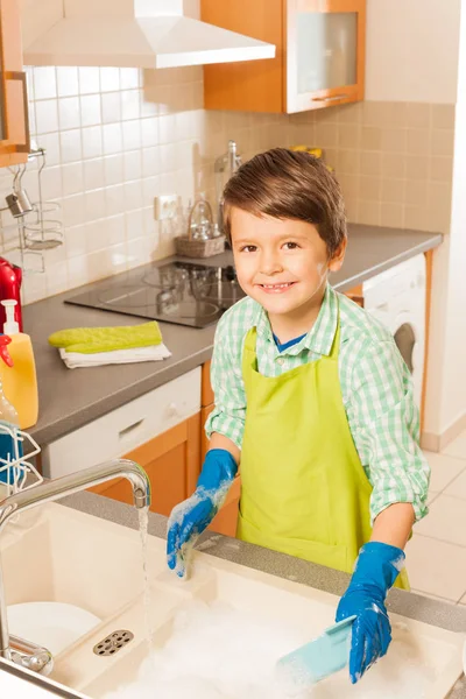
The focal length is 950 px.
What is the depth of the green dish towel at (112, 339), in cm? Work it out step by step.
Opposite edges: (49, 343), (161, 334)
Real size: about 29.0 cm
Size in the image = sqrt((161 - 49)^2 + (343 - 334)^2) = 112 px
Distance from the camera = focal length * real size / size in the image = 950 * 29.0 / 112 = 246.0 cm
